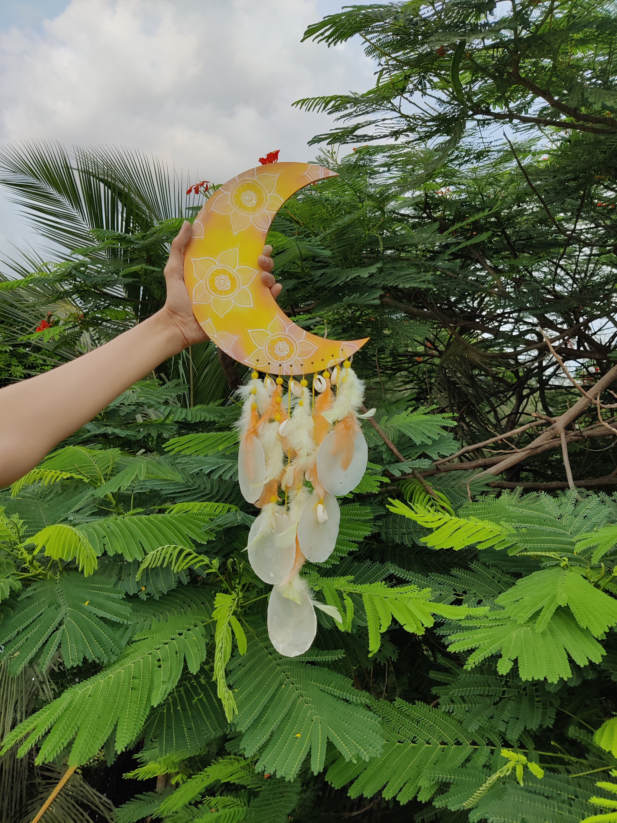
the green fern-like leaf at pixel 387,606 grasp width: 3.1 inches.
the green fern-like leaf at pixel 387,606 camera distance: 28.3 inches.
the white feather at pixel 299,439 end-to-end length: 4.3 inches.
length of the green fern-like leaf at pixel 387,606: 7.8 inches.
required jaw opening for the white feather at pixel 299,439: 1.3 inches.
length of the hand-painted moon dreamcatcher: 21.4 inches.
